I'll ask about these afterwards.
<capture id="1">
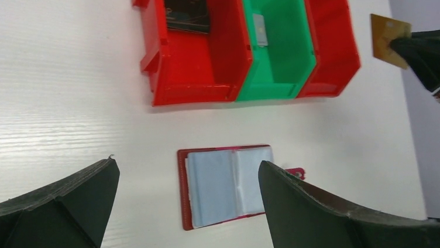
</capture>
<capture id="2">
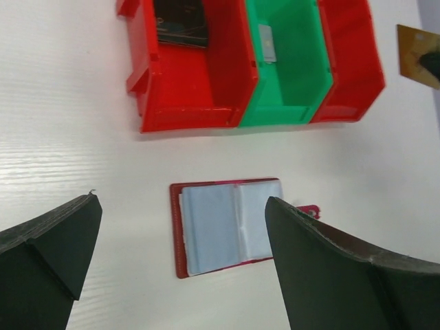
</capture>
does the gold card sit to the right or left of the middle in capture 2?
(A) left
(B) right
B
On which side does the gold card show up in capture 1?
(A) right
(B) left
A
